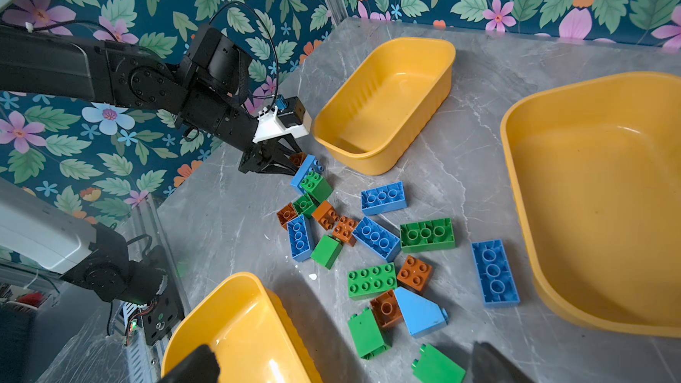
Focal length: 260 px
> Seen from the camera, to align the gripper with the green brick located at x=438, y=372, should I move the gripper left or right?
right
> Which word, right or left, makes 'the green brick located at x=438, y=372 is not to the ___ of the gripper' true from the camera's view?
left
